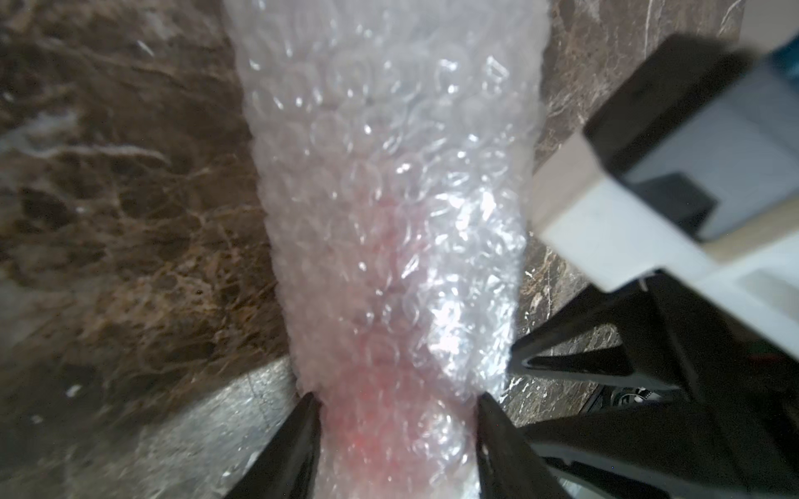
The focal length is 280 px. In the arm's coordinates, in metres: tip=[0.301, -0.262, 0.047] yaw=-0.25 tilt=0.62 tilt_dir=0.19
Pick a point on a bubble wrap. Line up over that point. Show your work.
Bubble wrap: at (392, 111)
Spot straight below the gripper: (396, 407)
Error right in the picture ≈ -0.008 m
Error up in the picture ≈ 0.085 m
Picture right, in the arm's axes = (cos(yaw), sin(yaw)) = (cos(-0.25), sin(-0.25)) = (0.969, -0.247)
Picture up, in the arm's axes = (-sin(yaw), cos(yaw)) = (0.247, 0.969)
Move = error right × picture right + error up × picture up = -0.008 × (0.969, -0.247) + 0.085 × (0.247, 0.969) = (0.013, 0.084) m
Target = tip + move = (0.301, -0.262) + (0.013, 0.084) = (0.314, -0.178) m
Length of the move = √(0.013² + 0.084²) = 0.085 m
Lined up before moving (within 0.02 m)? 0.085 ≥ 0.02, so no
